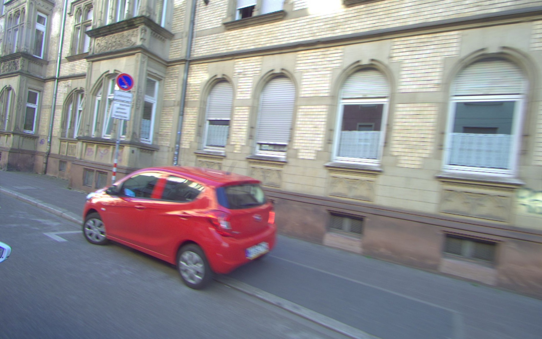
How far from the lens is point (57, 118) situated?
13490mm

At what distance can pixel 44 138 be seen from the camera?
45.6ft

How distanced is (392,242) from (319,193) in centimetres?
183

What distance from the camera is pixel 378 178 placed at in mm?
5865

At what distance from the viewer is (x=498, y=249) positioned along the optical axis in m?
4.88

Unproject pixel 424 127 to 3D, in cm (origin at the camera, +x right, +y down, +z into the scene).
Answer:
(299, -93, 547)

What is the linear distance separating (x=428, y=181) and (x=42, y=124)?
1723 centimetres

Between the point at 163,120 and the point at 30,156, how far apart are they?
31.4 ft

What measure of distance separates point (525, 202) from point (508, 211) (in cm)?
26

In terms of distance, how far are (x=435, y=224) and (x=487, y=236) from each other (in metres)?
0.80

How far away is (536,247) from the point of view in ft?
14.7

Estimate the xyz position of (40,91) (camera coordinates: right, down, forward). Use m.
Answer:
(-11.72, -4.14, 14.11)

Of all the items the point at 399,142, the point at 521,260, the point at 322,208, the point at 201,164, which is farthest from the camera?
the point at 201,164

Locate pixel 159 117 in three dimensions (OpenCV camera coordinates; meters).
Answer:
(-3.79, -1.92, 9.38)

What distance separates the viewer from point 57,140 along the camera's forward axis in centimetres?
1339

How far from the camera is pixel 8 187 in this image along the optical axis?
920cm

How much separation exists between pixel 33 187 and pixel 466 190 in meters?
12.6

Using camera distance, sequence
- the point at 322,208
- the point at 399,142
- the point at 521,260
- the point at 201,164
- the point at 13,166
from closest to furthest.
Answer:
the point at 521,260 → the point at 399,142 → the point at 322,208 → the point at 201,164 → the point at 13,166

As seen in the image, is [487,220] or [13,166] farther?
[13,166]

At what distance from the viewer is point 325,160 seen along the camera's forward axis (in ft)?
21.3

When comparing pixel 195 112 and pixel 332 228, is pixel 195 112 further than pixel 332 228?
Yes

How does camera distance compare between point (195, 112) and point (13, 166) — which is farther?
point (13, 166)

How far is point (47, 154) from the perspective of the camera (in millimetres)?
13516
